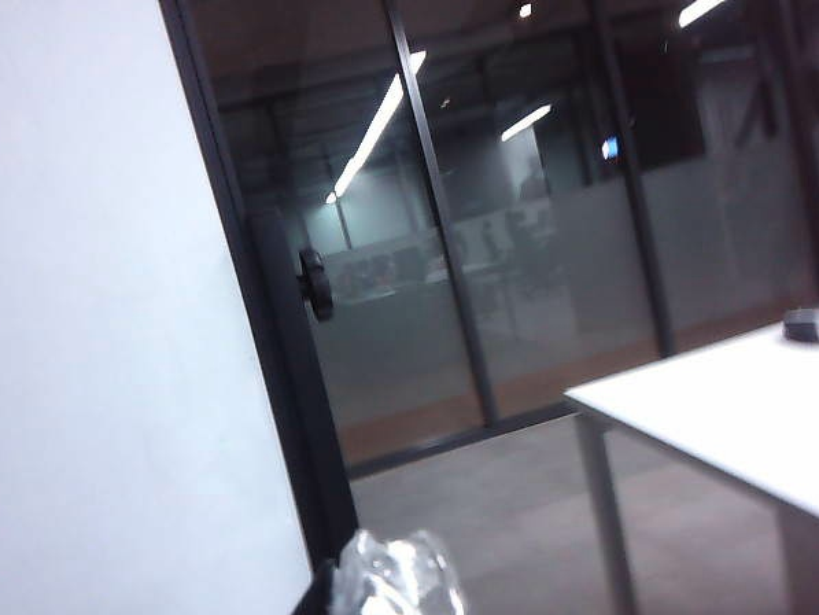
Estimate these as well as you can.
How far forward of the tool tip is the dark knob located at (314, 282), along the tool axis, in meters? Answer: The axial distance from the jaws to the dark knob located at (314, 282) is 0.316 m.
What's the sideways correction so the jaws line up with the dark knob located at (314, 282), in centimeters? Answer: The lateral move that lines the hand up with the dark knob located at (314, 282) is 5.8 cm left.
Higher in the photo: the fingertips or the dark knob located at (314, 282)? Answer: The dark knob located at (314, 282) is higher in the photo.
